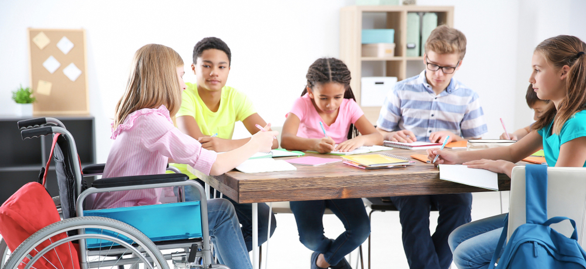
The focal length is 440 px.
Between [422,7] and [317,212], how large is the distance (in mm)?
2418

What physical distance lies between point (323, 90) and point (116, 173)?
989 millimetres

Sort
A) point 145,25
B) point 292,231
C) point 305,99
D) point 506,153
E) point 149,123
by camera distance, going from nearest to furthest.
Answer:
point 149,123
point 506,153
point 305,99
point 292,231
point 145,25

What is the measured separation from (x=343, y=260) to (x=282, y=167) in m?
0.74

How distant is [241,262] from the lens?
4.61ft

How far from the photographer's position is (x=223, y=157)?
1.33 metres

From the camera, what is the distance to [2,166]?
3.38 metres

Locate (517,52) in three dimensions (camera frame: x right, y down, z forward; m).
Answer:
(2.08, -0.76, 4.07)

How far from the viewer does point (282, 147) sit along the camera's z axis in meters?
1.94

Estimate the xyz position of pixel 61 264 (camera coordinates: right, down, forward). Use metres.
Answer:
(-0.58, 0.33, 1.11)

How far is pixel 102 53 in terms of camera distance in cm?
350

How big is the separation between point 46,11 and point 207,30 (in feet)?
4.04

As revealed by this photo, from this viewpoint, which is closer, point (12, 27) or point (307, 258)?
point (307, 258)

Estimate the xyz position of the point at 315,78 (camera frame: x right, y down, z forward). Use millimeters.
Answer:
(104, -258, 2023)

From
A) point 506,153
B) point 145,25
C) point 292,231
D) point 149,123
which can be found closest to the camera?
point 149,123

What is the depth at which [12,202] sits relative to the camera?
1.10 metres

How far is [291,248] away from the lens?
104 inches

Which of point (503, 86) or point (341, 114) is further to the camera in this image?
point (503, 86)

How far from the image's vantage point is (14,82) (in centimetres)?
341

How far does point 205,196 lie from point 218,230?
0.21m

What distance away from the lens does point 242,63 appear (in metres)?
3.73

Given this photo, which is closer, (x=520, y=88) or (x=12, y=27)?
(x=12, y=27)

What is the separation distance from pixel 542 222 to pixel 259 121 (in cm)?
139
